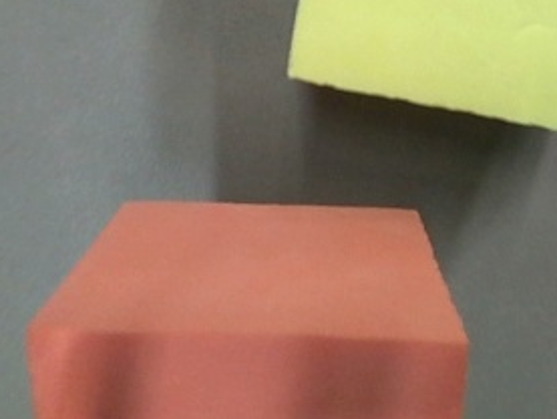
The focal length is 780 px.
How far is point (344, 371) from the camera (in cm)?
10.7
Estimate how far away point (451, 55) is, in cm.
14.0
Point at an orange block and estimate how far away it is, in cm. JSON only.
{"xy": [252, 367], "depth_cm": 10.7}
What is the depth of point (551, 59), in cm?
14.0
